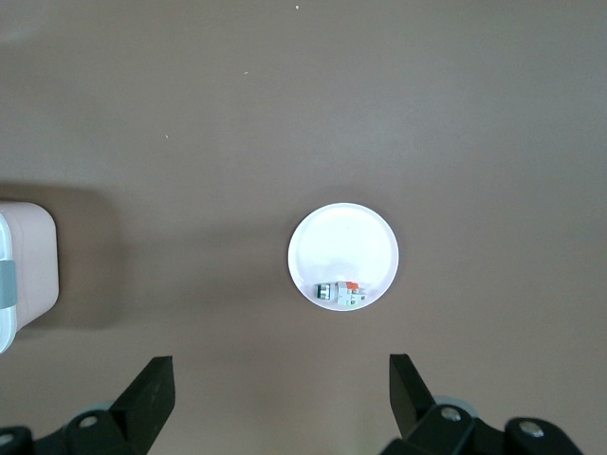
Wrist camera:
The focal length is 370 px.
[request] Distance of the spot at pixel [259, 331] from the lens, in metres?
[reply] About 0.653 m.
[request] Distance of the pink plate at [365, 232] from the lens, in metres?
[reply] About 0.622 m.
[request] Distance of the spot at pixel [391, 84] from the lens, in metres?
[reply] About 0.590 m.
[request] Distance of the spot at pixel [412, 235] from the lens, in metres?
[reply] About 0.625 m.
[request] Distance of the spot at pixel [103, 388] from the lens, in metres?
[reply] About 0.674 m.
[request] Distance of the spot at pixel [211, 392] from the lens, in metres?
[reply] About 0.672 m.
